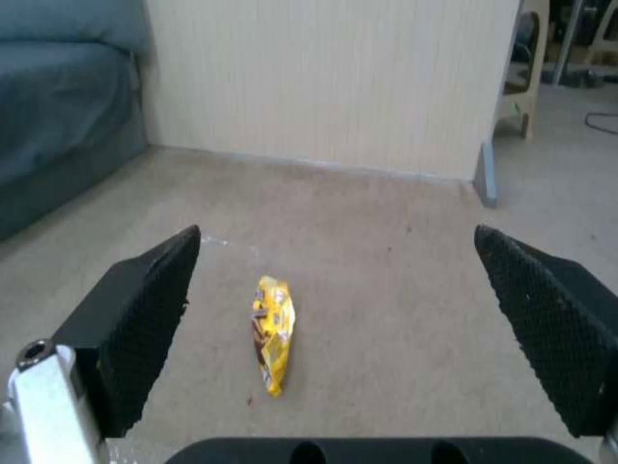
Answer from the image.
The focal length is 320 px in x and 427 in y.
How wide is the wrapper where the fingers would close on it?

6.7 cm

